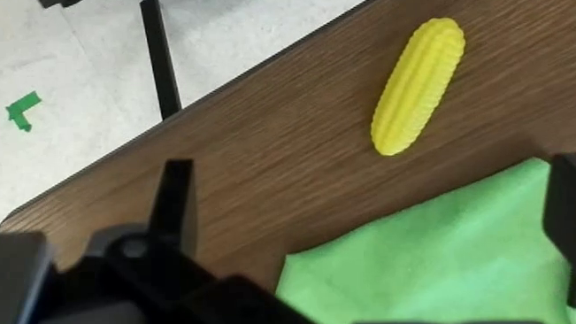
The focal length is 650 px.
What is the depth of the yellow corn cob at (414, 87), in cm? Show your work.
Real span ≈ 9.9 cm
Edges: (382, 154), (449, 18)
Span in the image = √((449 − 382)² + (154 − 18)²) = 152 px
Depth = focal length × real span ÷ span in the image = 650 × 9.9 ÷ 152 = 42.3 cm
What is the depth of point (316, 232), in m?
0.473
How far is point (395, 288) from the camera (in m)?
0.442
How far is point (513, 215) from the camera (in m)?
0.443
